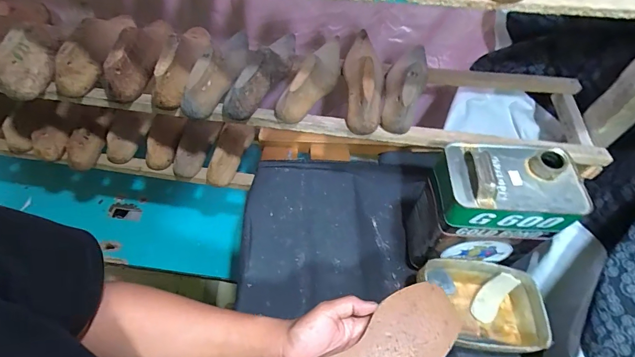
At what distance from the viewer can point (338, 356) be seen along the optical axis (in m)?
0.396

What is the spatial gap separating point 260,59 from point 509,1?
1.167 ft

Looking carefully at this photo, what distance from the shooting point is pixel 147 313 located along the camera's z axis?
0.404 meters

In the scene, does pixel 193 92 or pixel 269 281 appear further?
pixel 269 281

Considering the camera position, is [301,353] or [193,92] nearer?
[301,353]

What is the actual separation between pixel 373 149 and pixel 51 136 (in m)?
0.710

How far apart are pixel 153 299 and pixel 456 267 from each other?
0.481m

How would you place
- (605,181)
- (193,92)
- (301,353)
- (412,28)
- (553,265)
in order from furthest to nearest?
(412,28), (553,265), (605,181), (193,92), (301,353)

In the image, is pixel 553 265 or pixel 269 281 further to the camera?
pixel 553 265

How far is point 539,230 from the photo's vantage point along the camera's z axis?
50.5 centimetres

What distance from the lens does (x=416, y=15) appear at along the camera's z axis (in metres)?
0.946

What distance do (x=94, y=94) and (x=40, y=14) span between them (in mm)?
412

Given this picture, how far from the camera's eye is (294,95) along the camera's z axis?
54.8cm

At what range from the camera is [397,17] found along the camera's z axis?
970mm

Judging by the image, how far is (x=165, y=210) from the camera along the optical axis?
3.249 ft

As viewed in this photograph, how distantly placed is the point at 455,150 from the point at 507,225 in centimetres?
12.1

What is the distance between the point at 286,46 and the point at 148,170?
40.9 cm

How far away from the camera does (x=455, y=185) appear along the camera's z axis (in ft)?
1.577

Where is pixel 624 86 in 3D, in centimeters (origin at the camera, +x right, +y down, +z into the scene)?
(50.5, -15.3, 61.2)

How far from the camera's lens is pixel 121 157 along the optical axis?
0.740m

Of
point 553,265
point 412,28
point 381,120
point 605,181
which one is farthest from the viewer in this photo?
point 412,28

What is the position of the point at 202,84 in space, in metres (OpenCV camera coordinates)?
(-0.190, -0.156, 0.555)

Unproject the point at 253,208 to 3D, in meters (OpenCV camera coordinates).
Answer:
(-0.130, 0.060, 0.693)
